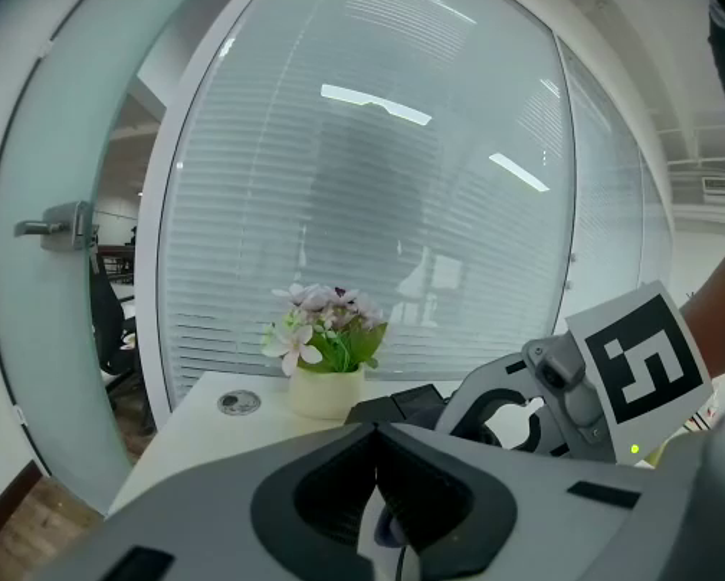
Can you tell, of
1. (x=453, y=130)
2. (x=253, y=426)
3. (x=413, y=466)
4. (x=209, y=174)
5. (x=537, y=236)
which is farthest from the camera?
(x=537, y=236)

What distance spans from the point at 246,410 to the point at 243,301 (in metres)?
0.20

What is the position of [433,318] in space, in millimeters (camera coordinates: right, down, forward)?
(160, 62, 469)

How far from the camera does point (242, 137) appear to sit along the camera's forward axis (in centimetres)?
34.5

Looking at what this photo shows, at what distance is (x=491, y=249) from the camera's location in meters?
0.48

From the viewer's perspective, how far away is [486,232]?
46.9 cm

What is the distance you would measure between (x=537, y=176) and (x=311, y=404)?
0.78 meters

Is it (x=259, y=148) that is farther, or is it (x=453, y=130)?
(x=453, y=130)

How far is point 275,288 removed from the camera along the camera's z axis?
15.51 inches

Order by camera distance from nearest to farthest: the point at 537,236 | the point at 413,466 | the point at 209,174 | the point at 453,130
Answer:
the point at 413,466
the point at 209,174
the point at 453,130
the point at 537,236

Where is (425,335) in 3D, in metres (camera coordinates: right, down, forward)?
(0.141, 0.101, 0.469)

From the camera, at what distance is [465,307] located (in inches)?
18.97

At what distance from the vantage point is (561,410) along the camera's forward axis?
0.10m

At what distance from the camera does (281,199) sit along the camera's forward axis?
1.237 ft

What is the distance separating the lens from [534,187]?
485mm

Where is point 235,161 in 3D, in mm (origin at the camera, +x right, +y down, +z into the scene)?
(-235, -242, 349)

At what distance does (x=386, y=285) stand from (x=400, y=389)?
0.738ft

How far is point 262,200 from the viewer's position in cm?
37.0

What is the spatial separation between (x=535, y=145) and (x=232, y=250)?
2.694 feet

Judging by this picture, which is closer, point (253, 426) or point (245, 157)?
point (253, 426)

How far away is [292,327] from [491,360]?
536 mm

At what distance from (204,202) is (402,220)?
37.7cm
